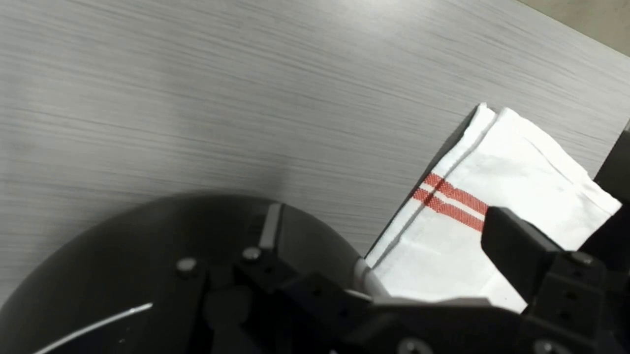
> How far does the point at x=440, y=199 lie from the point of view of this shot? Tell me briefly.
Around 0.294 m.
> depth from camera for the point at x=279, y=225
Answer in a sentence.
It's about 0.137 m away.
> From this vantage point, how far off is the point at x=369, y=66? Answer in a sentence.
It's about 0.232 m away.
> Looking at this photo, would you say the point at x=552, y=273 is nearer to the camera than the point at x=349, y=144?
Yes.
